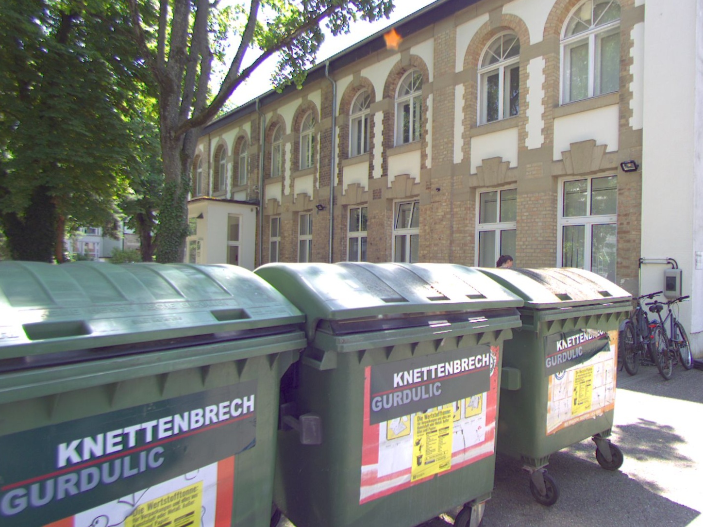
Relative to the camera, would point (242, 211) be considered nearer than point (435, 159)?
No

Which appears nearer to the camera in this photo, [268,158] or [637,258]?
[637,258]

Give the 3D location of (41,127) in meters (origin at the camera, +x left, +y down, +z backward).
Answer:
(7.73, -3.27, -12.53)

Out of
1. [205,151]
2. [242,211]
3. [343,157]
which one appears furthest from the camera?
[205,151]

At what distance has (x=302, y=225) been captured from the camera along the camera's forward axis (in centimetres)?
1771

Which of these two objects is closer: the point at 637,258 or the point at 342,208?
the point at 637,258

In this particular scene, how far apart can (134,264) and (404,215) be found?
12.7m

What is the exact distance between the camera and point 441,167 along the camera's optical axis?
1171 centimetres

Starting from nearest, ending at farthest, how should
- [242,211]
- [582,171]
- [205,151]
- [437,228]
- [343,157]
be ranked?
[582,171]
[437,228]
[343,157]
[242,211]
[205,151]

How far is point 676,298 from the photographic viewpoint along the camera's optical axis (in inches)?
284

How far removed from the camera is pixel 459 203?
11395 mm

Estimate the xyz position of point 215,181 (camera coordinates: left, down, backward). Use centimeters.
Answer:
(634, -371, -2301)

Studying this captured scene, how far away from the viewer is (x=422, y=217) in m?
12.4

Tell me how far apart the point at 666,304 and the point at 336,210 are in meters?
10.3

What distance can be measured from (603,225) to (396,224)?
5.63m

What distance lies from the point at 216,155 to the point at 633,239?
62.6ft

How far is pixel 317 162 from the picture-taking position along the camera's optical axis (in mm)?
16176

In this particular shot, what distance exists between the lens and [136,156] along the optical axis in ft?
47.5

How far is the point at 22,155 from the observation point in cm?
1257

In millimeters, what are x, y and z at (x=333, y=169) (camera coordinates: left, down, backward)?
(563, -2873, -15352)

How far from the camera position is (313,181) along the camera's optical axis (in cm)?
1632

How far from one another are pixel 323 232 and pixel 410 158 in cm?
413

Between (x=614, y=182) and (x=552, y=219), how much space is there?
139 cm
